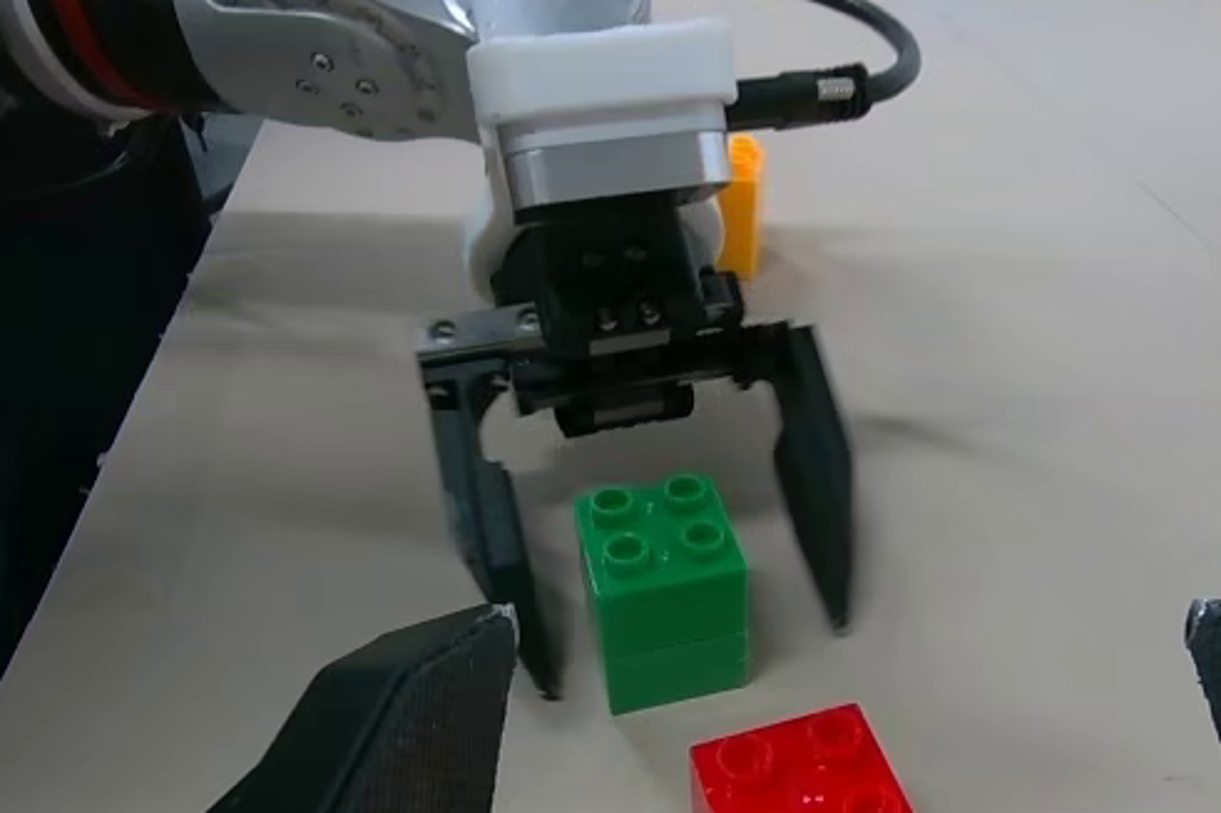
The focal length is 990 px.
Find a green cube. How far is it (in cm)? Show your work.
Position in the image: (665, 565)
Endpoints: (649, 487), (681, 645)
Size in pixels = sqrt((681 - 649)^2 + (645 - 487)^2) = 161 px
Real size ≈ 3.3 cm
Distance from the camera = focal length * real size / size in pixels = 990 * 3.3 / 161 = 20.3 cm
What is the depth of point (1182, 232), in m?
0.39
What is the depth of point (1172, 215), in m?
0.40
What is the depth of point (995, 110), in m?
0.48
